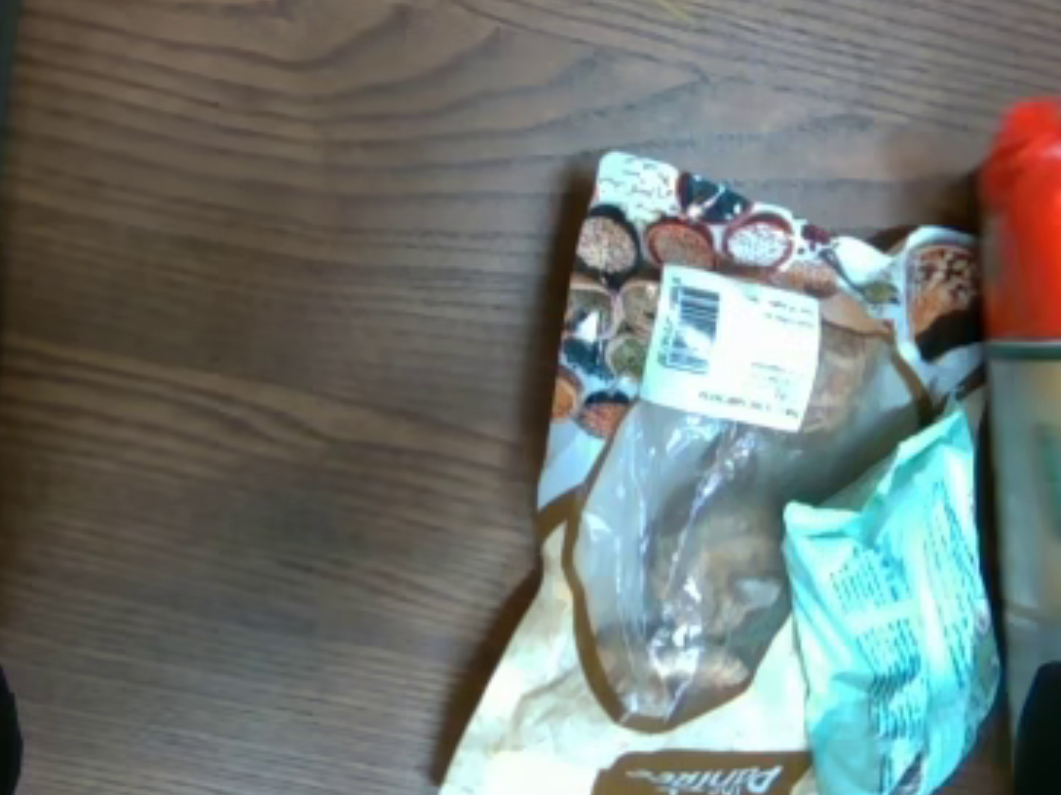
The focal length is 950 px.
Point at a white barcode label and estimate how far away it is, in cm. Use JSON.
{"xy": [729, 366], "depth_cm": 27.5}
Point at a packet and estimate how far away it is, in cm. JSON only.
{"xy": [892, 615], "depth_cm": 27.4}
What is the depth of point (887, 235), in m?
0.302
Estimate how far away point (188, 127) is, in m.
0.288
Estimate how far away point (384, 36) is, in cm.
28.7
